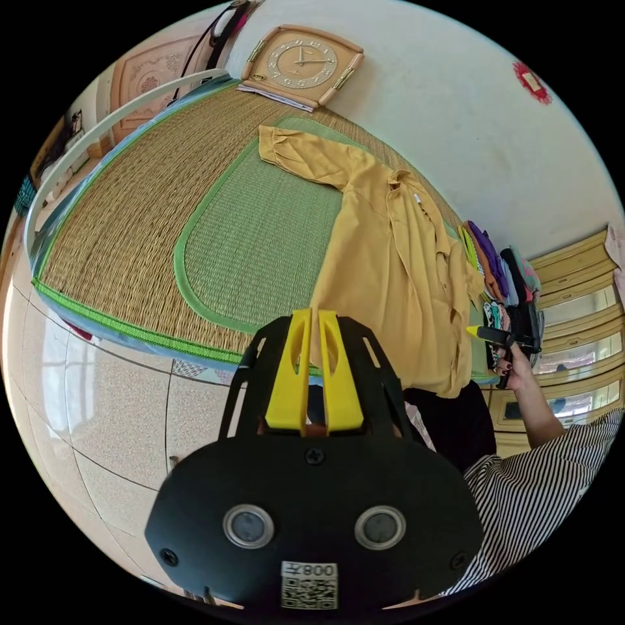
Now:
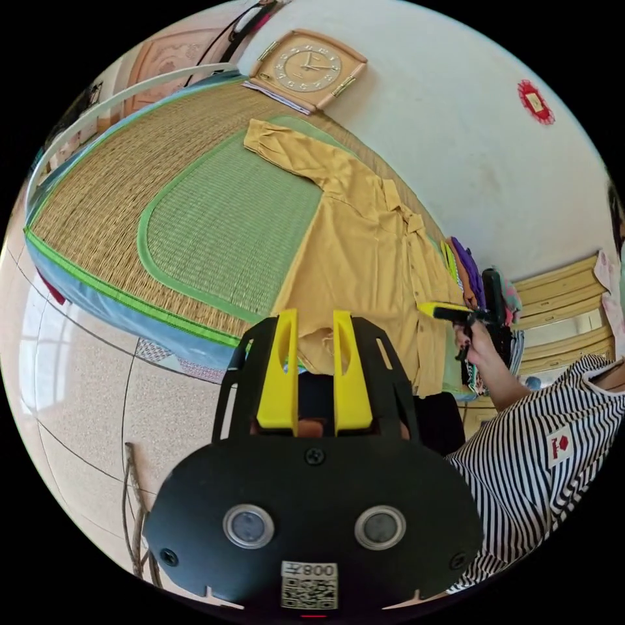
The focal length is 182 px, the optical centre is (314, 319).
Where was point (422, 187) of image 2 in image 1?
[433, 172]
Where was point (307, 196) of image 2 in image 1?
[333, 205]
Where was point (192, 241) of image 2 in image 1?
[236, 275]
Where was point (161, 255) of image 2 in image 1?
[208, 295]
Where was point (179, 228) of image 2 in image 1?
[219, 263]
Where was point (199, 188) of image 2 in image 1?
[228, 214]
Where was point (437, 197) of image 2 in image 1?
[449, 181]
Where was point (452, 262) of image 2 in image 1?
[471, 247]
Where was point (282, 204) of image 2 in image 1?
[313, 219]
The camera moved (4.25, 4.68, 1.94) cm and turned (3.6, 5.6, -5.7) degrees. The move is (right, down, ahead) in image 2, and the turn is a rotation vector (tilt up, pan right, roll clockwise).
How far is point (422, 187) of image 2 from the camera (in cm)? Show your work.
Same point in image 1: (433, 172)
Lens distortion: too large to triangulate
Depth by eye ≈ 70.1 cm
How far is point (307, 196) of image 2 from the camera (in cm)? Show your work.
Same point in image 1: (333, 205)
Lens distortion: too large to triangulate
Depth by eye ≈ 32.7 cm
